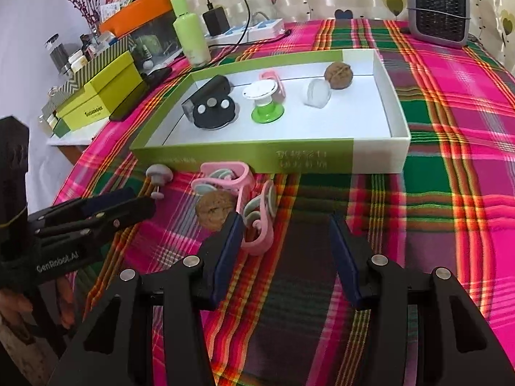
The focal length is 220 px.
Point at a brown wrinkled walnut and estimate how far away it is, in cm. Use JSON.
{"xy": [339, 73], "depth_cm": 21.0}
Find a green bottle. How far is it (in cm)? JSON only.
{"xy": [186, 25], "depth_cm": 32.6}
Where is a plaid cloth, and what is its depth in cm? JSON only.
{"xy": [287, 334], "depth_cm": 9.4}
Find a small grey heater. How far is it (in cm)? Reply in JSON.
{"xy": [438, 1], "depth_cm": 22.2}
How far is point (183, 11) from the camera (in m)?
0.309
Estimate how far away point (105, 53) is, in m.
0.352
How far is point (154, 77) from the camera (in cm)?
38.6
